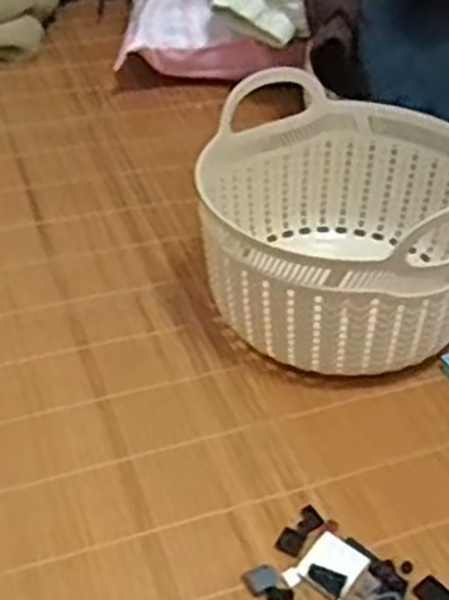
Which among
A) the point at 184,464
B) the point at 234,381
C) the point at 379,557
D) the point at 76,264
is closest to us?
the point at 379,557

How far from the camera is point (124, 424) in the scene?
0.63 meters

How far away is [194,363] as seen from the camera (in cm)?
67.7

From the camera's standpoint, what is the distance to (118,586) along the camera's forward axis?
1.729ft

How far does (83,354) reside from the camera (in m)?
0.68

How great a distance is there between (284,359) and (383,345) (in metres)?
0.07

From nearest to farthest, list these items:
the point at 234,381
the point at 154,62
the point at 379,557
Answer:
the point at 379,557, the point at 234,381, the point at 154,62

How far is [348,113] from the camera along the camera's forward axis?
0.75 metres

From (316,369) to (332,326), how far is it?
5.1 centimetres

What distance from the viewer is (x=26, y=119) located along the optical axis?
96.4 centimetres

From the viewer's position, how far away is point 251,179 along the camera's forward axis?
760 mm

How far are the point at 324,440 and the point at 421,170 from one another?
0.880 ft

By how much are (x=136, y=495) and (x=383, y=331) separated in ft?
0.66

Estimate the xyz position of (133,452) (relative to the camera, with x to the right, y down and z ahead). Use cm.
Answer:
(-6.1, 10.3, 60.6)

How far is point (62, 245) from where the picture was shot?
0.80 meters

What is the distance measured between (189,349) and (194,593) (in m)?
0.21

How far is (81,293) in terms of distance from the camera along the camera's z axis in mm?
738

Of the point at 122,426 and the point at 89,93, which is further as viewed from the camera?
the point at 89,93

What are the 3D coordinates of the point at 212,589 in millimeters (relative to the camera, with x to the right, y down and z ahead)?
(-7, 170, 525)

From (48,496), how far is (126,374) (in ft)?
0.40

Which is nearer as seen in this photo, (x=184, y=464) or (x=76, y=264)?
(x=184, y=464)

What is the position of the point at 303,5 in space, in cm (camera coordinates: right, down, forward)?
(8.2, -30.3, 92.1)

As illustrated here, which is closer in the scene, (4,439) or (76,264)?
(4,439)
